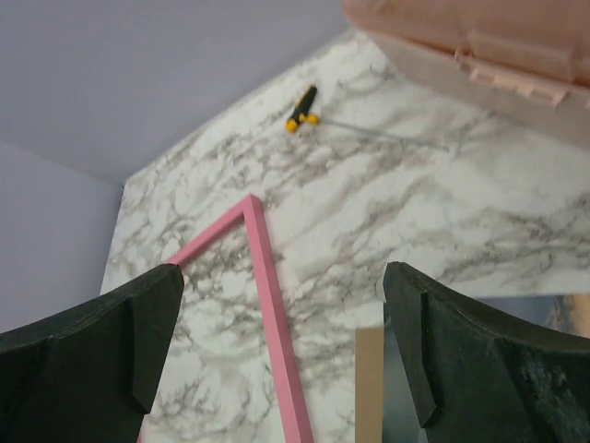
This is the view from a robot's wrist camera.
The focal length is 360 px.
Query: does the spot at pixel (220,369) sit further than 800 mm away from the lens
Result: nope
Query: does the spot at pixel (364,213) sit further than 200 mm away from the lens
Result: yep
Query: does the spot at pixel (425,419) sit further than 200 mm away from the lens
Result: nope
Query: does the spot at pixel (569,226) sit further than 700 mm away from the lens
Result: nope
Query: does the spot at pixel (144,134) sit further than 1000 mm away from the lens
Result: nope
Query: does the spot at pixel (340,29) sit further than 400 mm away from the lens
Result: yep
Query: what depth is the spot at pixel (287,53) at
(in mm) A rough figure will do. Just the number.
Result: 601
